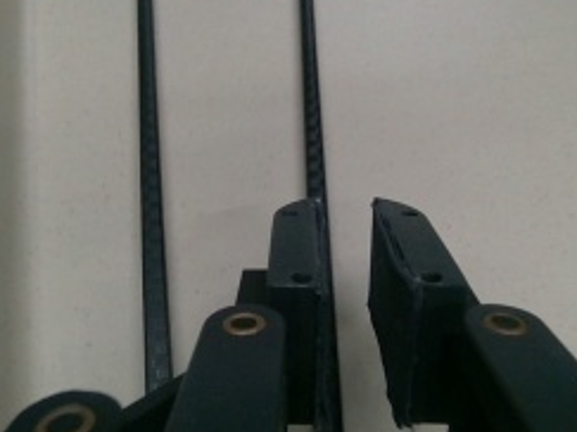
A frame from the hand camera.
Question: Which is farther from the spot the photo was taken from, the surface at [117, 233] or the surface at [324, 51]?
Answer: The surface at [324, 51]

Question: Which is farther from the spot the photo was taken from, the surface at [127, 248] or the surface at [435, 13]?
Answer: The surface at [435, 13]

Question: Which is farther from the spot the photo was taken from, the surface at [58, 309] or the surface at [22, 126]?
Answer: The surface at [22, 126]

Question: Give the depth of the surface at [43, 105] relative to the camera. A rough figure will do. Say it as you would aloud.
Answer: One hundred thirty-eight millimetres

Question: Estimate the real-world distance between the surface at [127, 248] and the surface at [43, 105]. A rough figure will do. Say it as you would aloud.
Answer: Fifty-one millimetres

